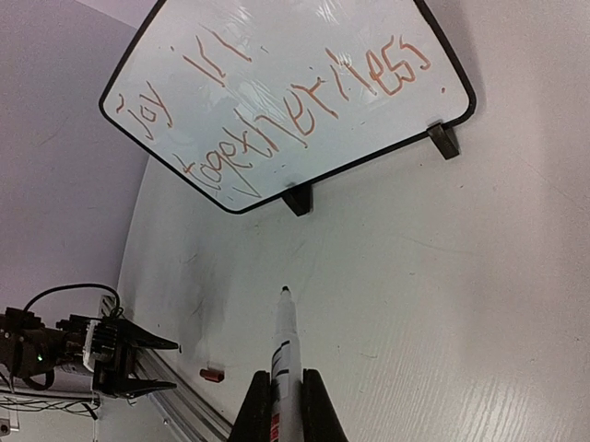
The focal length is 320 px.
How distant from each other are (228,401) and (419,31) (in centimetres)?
41.4

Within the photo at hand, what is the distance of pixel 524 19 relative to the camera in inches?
7.46

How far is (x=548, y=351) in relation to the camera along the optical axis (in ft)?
0.474

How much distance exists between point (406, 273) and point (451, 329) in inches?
2.27

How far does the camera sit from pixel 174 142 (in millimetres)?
301

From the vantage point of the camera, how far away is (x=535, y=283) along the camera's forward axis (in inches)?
6.42

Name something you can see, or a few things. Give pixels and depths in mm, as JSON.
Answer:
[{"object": "marker", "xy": [284, 354], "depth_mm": 99}]

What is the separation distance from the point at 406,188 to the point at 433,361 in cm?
14.0

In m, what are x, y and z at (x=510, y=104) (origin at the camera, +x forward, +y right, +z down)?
(0.197, 0.175, -0.093)

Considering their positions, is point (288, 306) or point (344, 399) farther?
point (344, 399)

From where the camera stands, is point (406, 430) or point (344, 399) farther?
point (344, 399)

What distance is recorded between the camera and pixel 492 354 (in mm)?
171

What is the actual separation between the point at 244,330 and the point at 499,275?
0.894 feet

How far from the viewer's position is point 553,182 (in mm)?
166

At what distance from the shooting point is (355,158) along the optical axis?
0.268 meters

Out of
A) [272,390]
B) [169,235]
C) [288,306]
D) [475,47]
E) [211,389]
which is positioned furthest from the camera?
[169,235]

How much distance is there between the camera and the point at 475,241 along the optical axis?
0.201 m

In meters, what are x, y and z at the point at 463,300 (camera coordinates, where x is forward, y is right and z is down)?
(0.197, 0.123, 0.055)
